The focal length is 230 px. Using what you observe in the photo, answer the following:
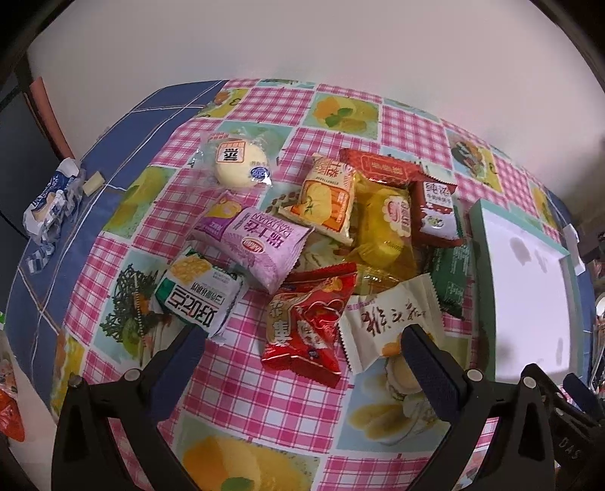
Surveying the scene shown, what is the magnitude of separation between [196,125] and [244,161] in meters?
0.19

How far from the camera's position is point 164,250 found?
206 millimetres

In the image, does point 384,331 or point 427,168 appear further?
point 427,168

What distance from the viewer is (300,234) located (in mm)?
188

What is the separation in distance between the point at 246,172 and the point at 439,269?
207 millimetres

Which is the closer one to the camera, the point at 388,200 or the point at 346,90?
the point at 388,200

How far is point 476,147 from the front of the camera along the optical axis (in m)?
0.31

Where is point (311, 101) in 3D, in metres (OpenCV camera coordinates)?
(0.016, -0.272, 0.333)

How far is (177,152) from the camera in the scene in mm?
274

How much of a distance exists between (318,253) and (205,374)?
0.476ft

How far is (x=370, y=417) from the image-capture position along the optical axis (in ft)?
0.49

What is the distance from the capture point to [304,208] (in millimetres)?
194

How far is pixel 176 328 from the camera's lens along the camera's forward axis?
17.4 cm

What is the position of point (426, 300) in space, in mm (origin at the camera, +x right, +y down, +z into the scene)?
(105, 34, 172)

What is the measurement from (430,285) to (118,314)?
0.29m

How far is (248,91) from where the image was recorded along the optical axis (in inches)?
13.91

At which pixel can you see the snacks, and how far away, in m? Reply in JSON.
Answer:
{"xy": [329, 201], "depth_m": 0.195}
